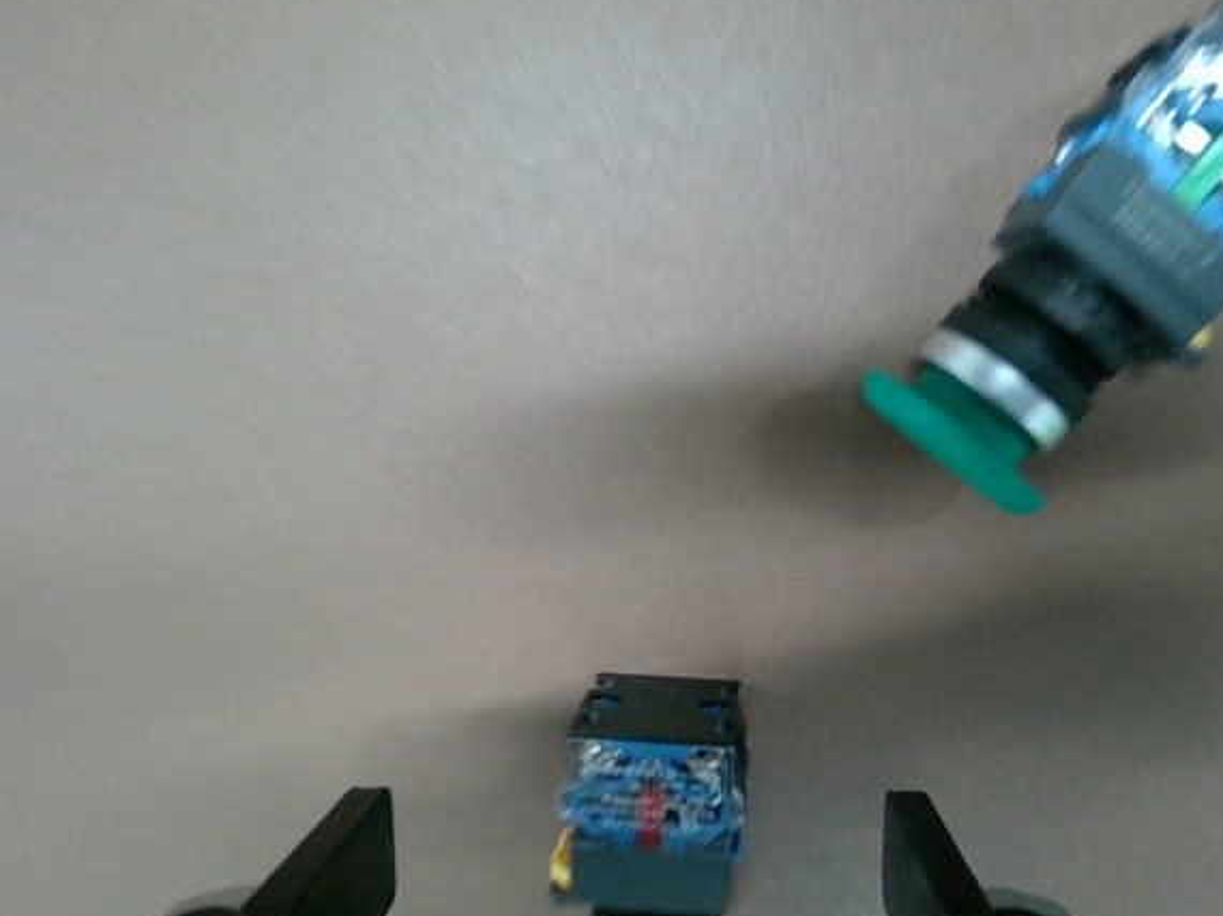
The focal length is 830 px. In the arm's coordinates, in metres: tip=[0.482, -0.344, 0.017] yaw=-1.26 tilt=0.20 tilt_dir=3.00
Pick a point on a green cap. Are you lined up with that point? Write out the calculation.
Green cap: at (936, 410)
Spot straight below the gripper: (641, 808)
Offset right in the picture ~ 0.054 m
Offset up in the picture ~ 0.078 m
Picture right, in the arm's axes = (cos(yaw), sin(yaw)) = (cos(-1.26), sin(-1.26)) = (0.306, -0.952)
Picture up, in the arm's axes = (-sin(yaw), cos(yaw)) = (0.952, 0.306)
Move = offset right * picture right + offset up * picture up = 0.054 * (0.306, -0.952) + 0.078 * (0.952, 0.306) = (0.091, -0.028) m
New position = tip + move = (0.482, -0.344) + (0.091, -0.028) = (0.573, -0.372) m
Distance to move = sqrt(0.091**2 + (-0.028)**2) = 0.095 m
Lined up (within 0.02 m)? 0.095 >= 0.02, so no
